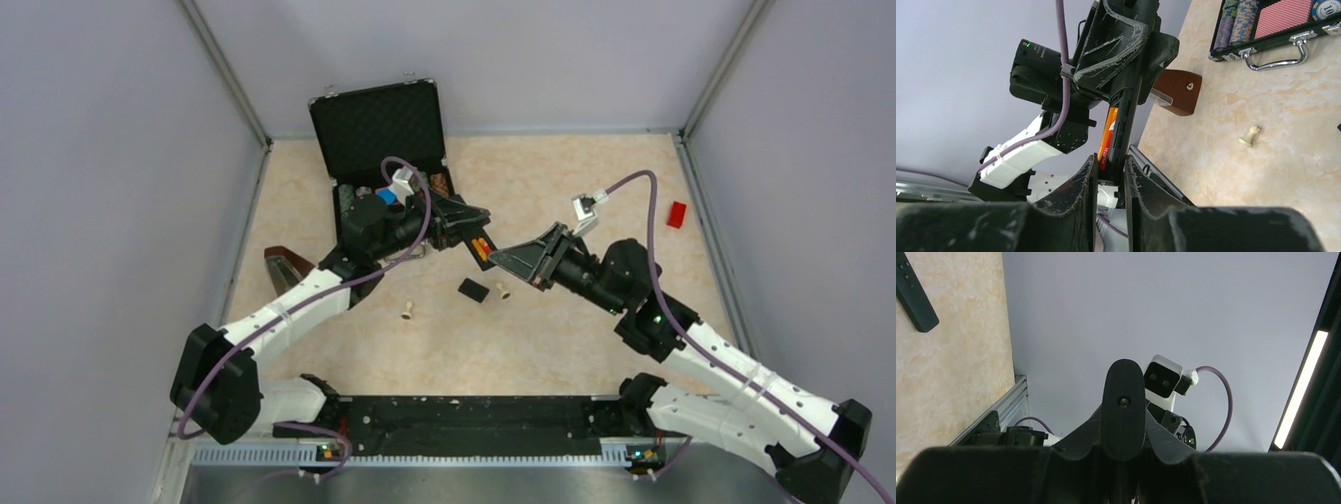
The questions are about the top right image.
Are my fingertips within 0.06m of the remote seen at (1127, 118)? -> Yes
